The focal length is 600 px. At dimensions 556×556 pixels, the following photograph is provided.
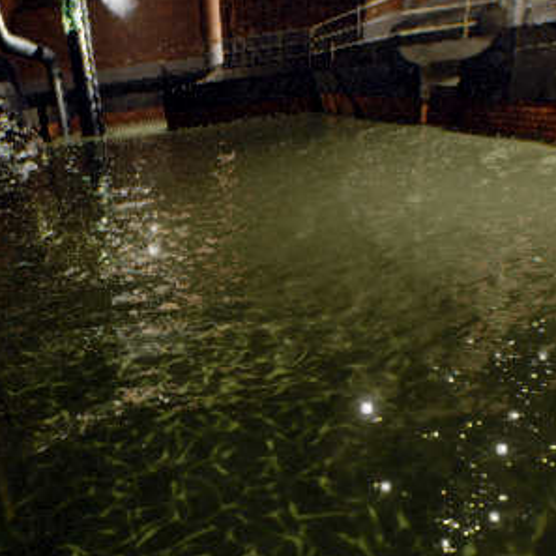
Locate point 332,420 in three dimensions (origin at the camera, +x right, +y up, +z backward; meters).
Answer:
(0.85, -2.37, -10.05)

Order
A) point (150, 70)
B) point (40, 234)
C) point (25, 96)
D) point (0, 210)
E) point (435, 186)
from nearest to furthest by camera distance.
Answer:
point (435, 186), point (0, 210), point (40, 234), point (25, 96), point (150, 70)

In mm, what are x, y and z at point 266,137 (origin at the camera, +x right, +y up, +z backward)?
(-569, 4739, -21726)

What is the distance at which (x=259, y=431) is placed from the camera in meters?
9.90

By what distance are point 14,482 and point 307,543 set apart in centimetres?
420

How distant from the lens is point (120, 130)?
30115 mm

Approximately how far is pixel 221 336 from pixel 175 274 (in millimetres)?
5552

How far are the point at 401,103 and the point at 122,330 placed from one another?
8.04 m

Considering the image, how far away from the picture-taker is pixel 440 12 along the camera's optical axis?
17.5 m

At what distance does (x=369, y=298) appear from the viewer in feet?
46.8

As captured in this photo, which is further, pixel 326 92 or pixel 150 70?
pixel 150 70

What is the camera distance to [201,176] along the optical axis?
71.0ft

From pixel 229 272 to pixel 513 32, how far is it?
10794mm

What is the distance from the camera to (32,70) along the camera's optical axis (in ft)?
100

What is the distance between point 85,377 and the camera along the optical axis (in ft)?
38.7

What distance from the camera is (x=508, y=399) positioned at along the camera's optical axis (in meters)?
9.44

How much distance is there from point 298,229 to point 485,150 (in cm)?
1066

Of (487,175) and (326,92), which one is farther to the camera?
(326,92)

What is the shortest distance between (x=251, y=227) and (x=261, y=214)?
76cm

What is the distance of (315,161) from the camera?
73.1 ft

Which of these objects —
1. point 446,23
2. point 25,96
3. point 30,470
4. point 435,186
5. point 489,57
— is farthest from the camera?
point 25,96

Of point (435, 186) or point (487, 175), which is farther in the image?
point (435, 186)

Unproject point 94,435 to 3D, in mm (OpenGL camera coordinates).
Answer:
(-3137, -2692, -9669)
